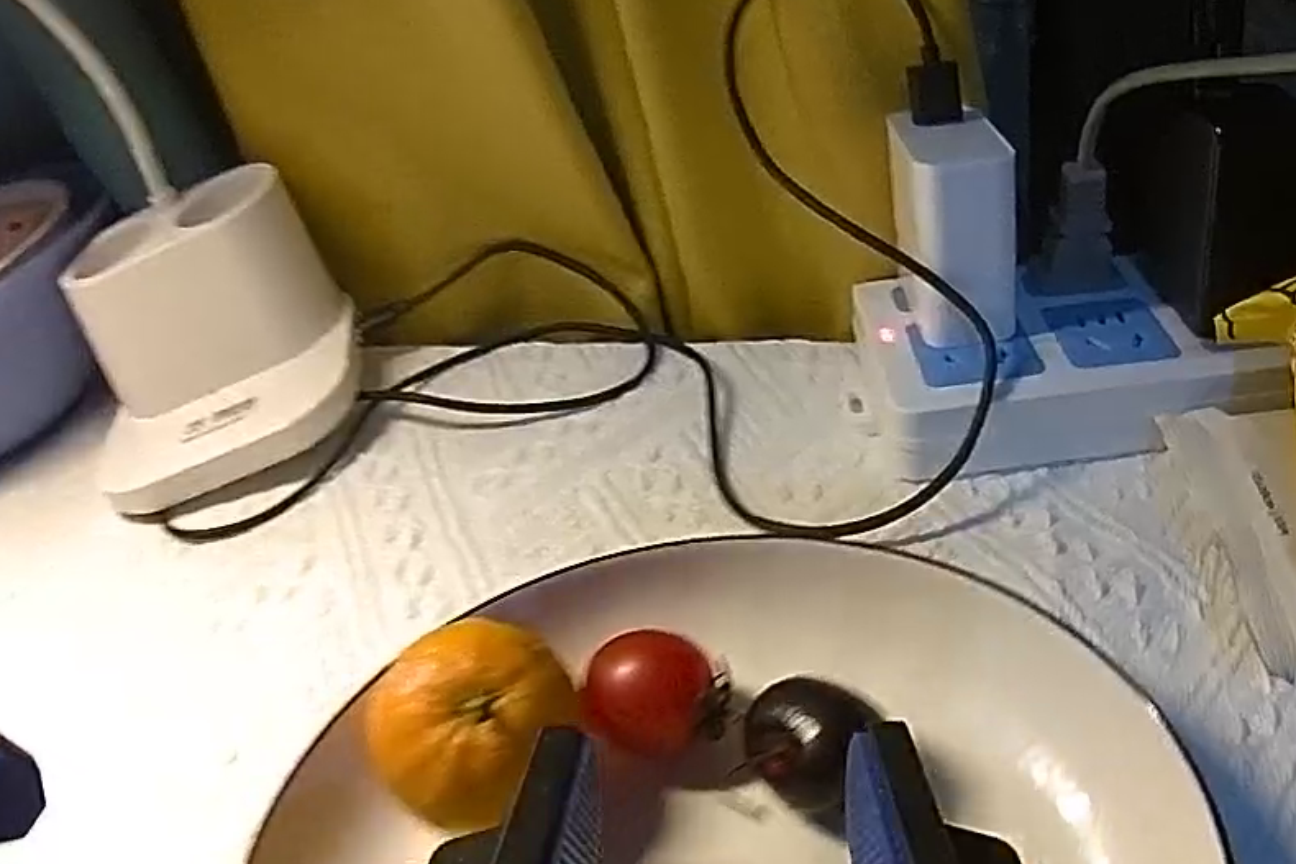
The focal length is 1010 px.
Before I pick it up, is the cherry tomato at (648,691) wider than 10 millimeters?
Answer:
Yep.
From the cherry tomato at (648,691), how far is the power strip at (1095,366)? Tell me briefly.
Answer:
Close to 154 millimeters.
